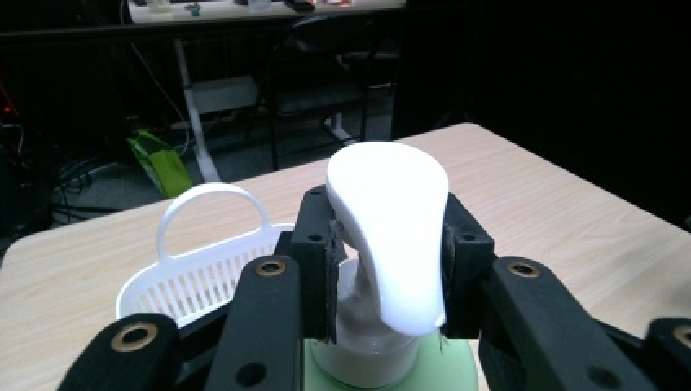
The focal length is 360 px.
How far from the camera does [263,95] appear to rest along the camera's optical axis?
1.32m

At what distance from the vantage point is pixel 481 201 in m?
0.53

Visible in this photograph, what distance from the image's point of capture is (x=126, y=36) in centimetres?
88.8

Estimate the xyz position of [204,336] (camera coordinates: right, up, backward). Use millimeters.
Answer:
(-27, -27, -68)

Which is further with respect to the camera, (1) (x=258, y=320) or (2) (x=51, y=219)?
(2) (x=51, y=219)

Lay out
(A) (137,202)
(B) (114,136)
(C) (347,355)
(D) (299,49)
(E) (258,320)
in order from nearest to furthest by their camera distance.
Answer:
(E) (258,320)
(C) (347,355)
(D) (299,49)
(B) (114,136)
(A) (137,202)

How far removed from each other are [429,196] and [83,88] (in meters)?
1.68

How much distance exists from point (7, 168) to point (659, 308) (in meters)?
1.73

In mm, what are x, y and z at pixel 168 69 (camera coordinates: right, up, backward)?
(-885, 634, -1762)

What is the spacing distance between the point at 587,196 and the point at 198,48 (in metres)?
1.72

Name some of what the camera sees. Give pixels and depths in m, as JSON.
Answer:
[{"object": "basket", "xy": [202, 263], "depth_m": 0.305}]

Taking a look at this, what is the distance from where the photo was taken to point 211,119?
1.96 metres

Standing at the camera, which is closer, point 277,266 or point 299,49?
point 277,266

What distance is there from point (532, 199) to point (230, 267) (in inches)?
17.77

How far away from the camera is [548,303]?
0.06m

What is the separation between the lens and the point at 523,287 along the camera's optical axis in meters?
0.07

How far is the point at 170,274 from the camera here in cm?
29.2

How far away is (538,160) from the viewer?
0.64 meters
